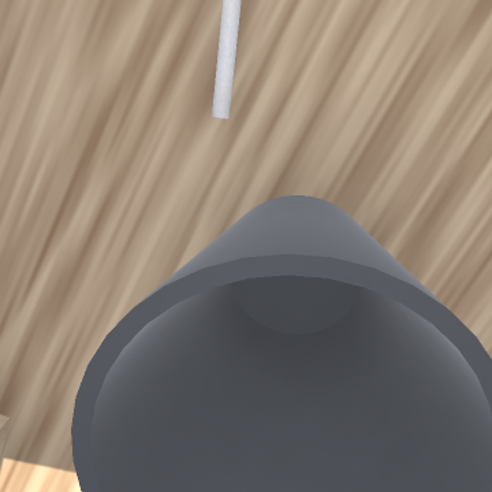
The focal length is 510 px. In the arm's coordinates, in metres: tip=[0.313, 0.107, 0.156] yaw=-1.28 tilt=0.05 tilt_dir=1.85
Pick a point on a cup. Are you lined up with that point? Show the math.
Cup: at (293, 373)
Going straight down, the gripper lands at: (290, 291)
Offset right in the image ~ 0.001 m
Offset up in the image ~ -0.017 m
Image right, in the arm's axes = (cos(yaw), sin(yaw)) = (cos(-1.28), sin(-1.28)) = (0.287, -0.958)
Image up, in the arm's axes = (-sin(yaw), cos(yaw)) = (0.958, 0.287)
Move = offset right * image right + offset up * image up = 0.001 * (0.287, -0.958) + (-0.017) * (0.958, 0.287) = (-0.016, -0.006) m
Goal = tip + move = (0.313, 0.107) + (-0.016, -0.006) = (0.297, 0.101) m
Distance to move = sqrt((-0.016)**2 + (-0.006)**2) = 0.017 m
Lined up (within 0.02 m)? 0.017 < 0.02, so yes
